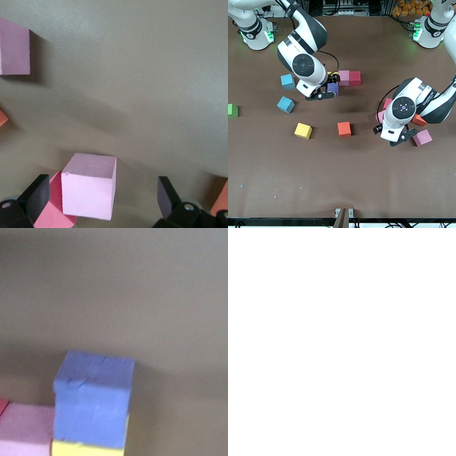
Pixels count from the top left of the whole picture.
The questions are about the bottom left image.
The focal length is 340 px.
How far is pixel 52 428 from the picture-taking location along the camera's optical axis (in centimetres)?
31.6

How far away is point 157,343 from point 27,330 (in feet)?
0.398

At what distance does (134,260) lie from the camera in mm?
280

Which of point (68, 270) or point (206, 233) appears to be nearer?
point (206, 233)

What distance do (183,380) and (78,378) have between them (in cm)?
10.2

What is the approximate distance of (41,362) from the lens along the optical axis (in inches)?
12.94

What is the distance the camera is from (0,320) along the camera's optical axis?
0.315m

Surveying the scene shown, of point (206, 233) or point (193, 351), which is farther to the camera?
point (193, 351)

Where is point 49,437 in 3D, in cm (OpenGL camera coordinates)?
(-5.8, -8.7, -30.4)

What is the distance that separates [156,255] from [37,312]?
11.6 cm

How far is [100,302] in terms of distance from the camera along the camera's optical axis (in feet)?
0.975

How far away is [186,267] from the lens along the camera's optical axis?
0.277 meters

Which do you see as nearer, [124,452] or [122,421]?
[122,421]

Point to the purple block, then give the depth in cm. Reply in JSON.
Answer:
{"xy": [92, 398], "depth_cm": 27.0}

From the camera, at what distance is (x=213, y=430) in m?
0.333

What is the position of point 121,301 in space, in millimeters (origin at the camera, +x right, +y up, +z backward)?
(7, 35, -295)

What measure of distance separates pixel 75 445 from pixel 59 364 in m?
0.079

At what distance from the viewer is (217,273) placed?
0.276 metres
